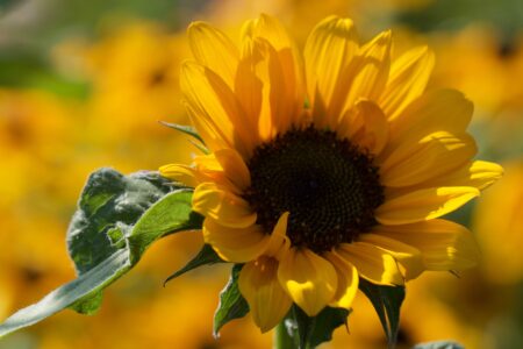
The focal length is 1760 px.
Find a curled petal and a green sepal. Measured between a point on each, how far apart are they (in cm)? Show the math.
Curled petal: pixel (329, 66), depth: about 71.9 cm
Green sepal: pixel (230, 303), depth: about 66.0 cm
Offset in the image plane: about 10.0 cm
Depth offset = 71.9 - 66.0 = 5.9 cm
Total distance = sqrt(offset in the image plane^2 + depth offset^2) = sqrt(10.0^2 + 5.9^2) = 11.6 cm
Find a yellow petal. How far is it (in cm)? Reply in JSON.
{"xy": [285, 59], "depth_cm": 70.6}
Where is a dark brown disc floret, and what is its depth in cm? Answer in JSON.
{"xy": [314, 187], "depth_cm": 73.0}
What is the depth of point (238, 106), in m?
0.702
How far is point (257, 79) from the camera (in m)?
0.706
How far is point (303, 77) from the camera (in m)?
0.725
